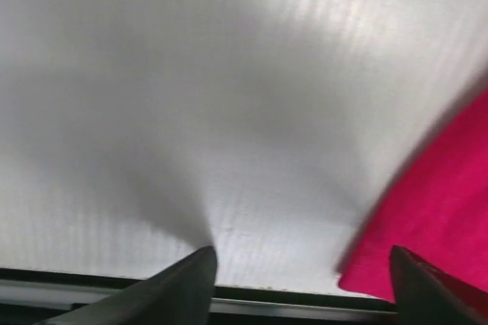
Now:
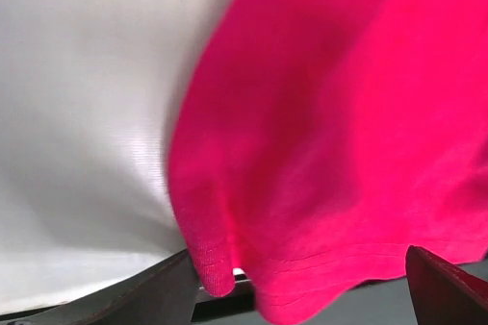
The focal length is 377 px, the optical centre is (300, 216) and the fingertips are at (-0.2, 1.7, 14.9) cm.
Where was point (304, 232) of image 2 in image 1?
[482, 261]
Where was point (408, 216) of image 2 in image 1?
out of view
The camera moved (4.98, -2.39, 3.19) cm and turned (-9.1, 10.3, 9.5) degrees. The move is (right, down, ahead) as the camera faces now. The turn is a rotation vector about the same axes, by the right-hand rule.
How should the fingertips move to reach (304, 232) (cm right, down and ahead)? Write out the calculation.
Same point in image 1: (482, 261)
Lens distortion: small
Corrected for the turn = (482, 261) rotated by (9.1, -10.3, -9.5) degrees = (404, 177)
Shift in x = 404 - 304 = 100 px
Pixels from centre = 404 - 300 = 104 px
Depth = (focal length * move right - pixels from centre * move ahead) / shift = (377 * 4.98 - 104 * 3.19) / 100 = (1877.46 - 331.76) / 100 = 1545.7 / 100 = 15.5 cm
Right of the camera = (x - centre x) * depth / focal length = (304 - 300) * 15.5 / 377 = 0.2 cm
Down from the camera = (y - centre y) * depth / focal length = (232 - 216) * 15.5 / 377 = 0.7 cm
From the fingertips = (right, down, depth) - fingertips = (0.2, 0.7, 15.5) - (-0.2, 1.7, 14.9) = (0.4, -1.0, 0.6) cm
If I closed now, would that point be between the fingertips? maybe
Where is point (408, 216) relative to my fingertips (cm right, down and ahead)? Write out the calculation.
Same point in image 1: out of view, so can't triangulate
Depth: about 19.0 cm
Right of the camera = (x - centre x) * depth / focal length = (408 - 300) * 19.0 / 377 = 5.4 cm
Down from the camera = (y - centre y) * depth / focal length = (216 - 216) * 19.0 / 377 = 0.0 cm
From the fingertips = (right, down, depth) - fingertips = (5.4, 0.0, 19.0) - (-0.2, 1.7, 14.9) = (5.6, -1.7, 4.1) cm
If I closed now, would that point be between the fingertips? no
